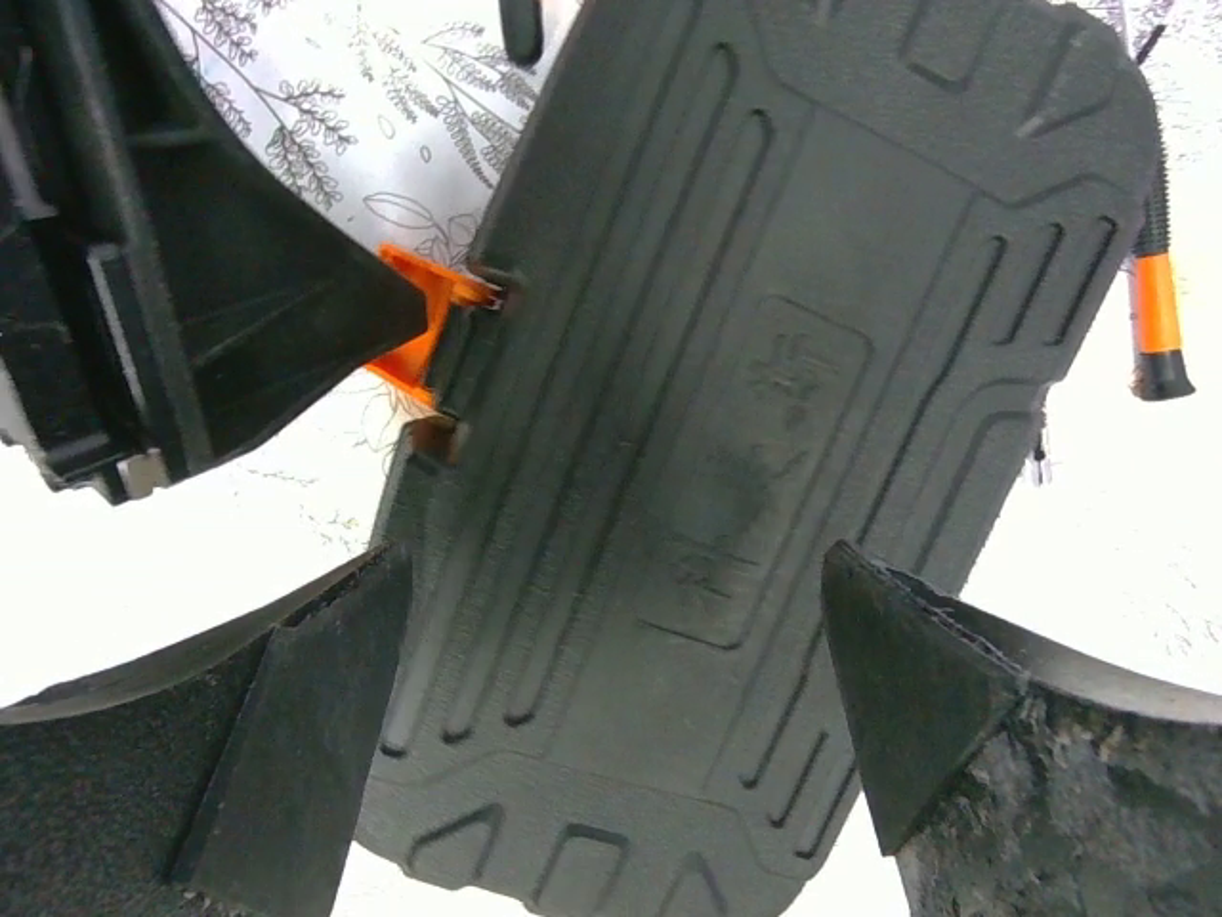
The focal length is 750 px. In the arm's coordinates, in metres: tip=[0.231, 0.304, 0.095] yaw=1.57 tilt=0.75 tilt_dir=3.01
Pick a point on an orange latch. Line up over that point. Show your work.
Orange latch: at (434, 287)
Spot straight below the gripper: (608, 546)
Error right in the image ~ -0.041 m
Error up in the image ~ 0.059 m
Image right, in the arm's axes = (cos(yaw), sin(yaw)) = (cos(1.57), sin(1.57)) = (0.001, 1.000)
Image up, in the arm's axes = (-sin(yaw), cos(yaw)) = (-1.000, 0.001)
Move = error right * image right + error up * image up = -0.041 * (0.001, 1.000) + 0.059 * (-1.000, 0.001) = (-0.059, -0.041) m
New position = tip + move = (0.231, 0.304) + (-0.059, -0.041) = (0.172, 0.263) m
Length of the move = sqrt((-0.059)**2 + (-0.041)**2) = 0.072 m
Lined up before the move (within 0.02 m)? 0.072 >= 0.02, so no
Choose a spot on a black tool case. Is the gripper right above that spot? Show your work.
Black tool case: at (808, 243)
Spot straight below the gripper: (608, 546)
Error right in the image ~ 0.042 m
Error up in the image ~ 0.063 m
Image right, in the arm's axes = (cos(yaw), sin(yaw)) = (cos(1.57), sin(1.57)) = (0.001, 1.000)
Image up, in the arm's axes = (-sin(yaw), cos(yaw)) = (-1.000, 0.001)
Move = error right * image right + error up * image up = 0.042 * (0.001, 1.000) + 0.063 * (-1.000, 0.001) = (-0.063, 0.042) m
New position = tip + move = (0.231, 0.304) + (-0.063, 0.042) = (0.168, 0.346) m
Length of the move = sqrt((-0.063)**2 + 0.042**2) = 0.076 m
Lined up (within 0.02 m)? 0.076 >= 0.02, so no
